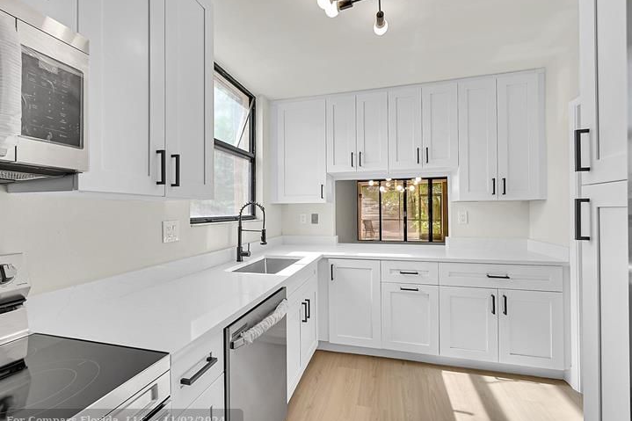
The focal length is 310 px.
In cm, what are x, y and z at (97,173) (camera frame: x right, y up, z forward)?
(-69, 12, 96)

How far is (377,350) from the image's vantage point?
8.79ft

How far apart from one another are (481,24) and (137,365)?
2424mm

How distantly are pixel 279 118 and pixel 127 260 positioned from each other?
2177 mm

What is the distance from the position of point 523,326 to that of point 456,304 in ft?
1.56

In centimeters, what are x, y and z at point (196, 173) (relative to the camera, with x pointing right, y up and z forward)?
(-59, 18, 150)

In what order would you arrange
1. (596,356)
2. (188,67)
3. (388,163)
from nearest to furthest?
1. (596,356)
2. (188,67)
3. (388,163)

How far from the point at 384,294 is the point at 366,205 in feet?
3.53

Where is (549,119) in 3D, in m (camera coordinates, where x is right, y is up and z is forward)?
(1.88, 0.74, 2.52)

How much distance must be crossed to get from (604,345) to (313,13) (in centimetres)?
194

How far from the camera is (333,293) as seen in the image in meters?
2.72

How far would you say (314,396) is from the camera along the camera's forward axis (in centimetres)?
211

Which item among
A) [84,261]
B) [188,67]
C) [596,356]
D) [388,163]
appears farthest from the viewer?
[388,163]

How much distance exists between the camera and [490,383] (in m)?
2.28

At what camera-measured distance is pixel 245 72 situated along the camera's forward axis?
2.53 metres

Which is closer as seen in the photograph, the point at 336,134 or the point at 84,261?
the point at 84,261

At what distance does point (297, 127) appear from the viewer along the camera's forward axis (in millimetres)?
3144

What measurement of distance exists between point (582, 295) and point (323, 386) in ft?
5.75

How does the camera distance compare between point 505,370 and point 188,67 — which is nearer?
point 188,67

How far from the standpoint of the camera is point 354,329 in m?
2.67

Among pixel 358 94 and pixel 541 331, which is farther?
pixel 358 94

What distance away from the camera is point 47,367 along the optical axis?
75cm

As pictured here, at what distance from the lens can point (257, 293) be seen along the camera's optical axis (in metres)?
1.45
